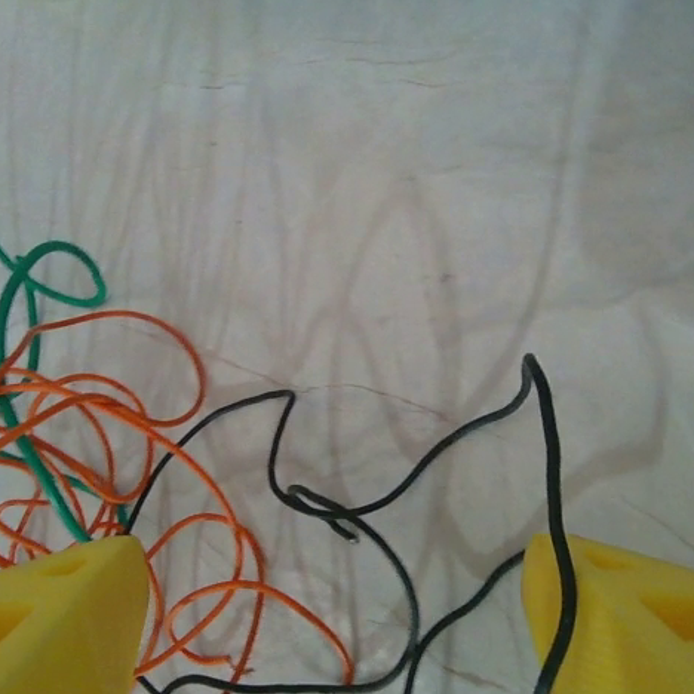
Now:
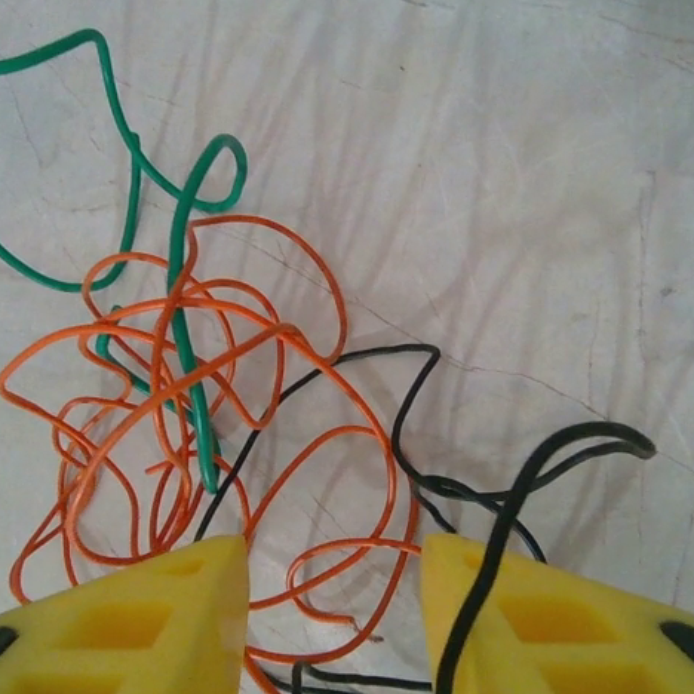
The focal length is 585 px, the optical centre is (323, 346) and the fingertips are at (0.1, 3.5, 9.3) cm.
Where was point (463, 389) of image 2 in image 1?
[304, 411]
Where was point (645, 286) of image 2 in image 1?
[428, 279]
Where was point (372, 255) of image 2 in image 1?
[216, 311]
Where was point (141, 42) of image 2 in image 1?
[23, 177]
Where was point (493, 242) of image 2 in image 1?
[304, 272]
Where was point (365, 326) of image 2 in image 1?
[222, 374]
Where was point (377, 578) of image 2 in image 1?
[245, 615]
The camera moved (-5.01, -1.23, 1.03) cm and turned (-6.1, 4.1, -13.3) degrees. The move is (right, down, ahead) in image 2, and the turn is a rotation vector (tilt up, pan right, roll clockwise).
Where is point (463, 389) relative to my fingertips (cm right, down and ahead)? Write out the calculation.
Match in image 1: (304, 411)
Lens distortion: small
Corrected for the turn = (304, 411) rotated by (6.1, -4.1, 13.3) degrees = (255, 338)
Shift in x = 255 - 463 = -208 px
Pixels from centre = 255 - 323 = -68 px
Depth = (focal length * move right - pixels from centre * move ahead) / shift = (585 * (-5.01) - (-68) * 1.03) / (-208) = (-2930.85 - (-70.04)) / (-208) = -2860.81 / (-208) = 13.8 cm
Right of the camera = (x - centre x) * depth / focal length = (463 - 323) * 13.8 / 585 = 3.3 cm
Down from the camera = (y - centre y) * depth / focal length = (389 - 346) * 13.8 / 585 = 1.0 cm
Offset = (right, down, depth) - fingertips = (3.3, 1.0, 13.8) - (0.1, 3.5, 9.3) = (3.2, -2.5, 4.5) cm
Between the fingers? no
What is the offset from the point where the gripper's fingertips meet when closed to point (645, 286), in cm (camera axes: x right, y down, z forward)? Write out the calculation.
Match in image 1: (428, 279)
Lens distortion: small
Corrected for the turn = (428, 279) rotated by (6.1, -4.1, 13.3) degrees = (407, 238)
Shift in x = 407 - 645 = -238 px
Pixels from centre = 407 - 323 = 84 px
Depth = (focal length * move right - pixels from centre * move ahead) / shift = (585 * (-5.01) - 84 * 1.03) / (-238) = (-2930.85 - 86.52) / (-238) = -3017.37 / (-238) = 12.7 cm
Right of the camera = (x - centre x) * depth / focal length = (645 - 323) * 12.7 / 585 = 7.0 cm
Down from the camera = (y - centre y) * depth / focal length = (286 - 346) * 12.7 / 585 = -1.3 cm
Offset = (right, down, depth) - fingertips = (7.0, -1.3, 12.7) - (0.1, 3.5, 9.3) = (6.9, -4.8, 3.4) cm
Between the fingers? no
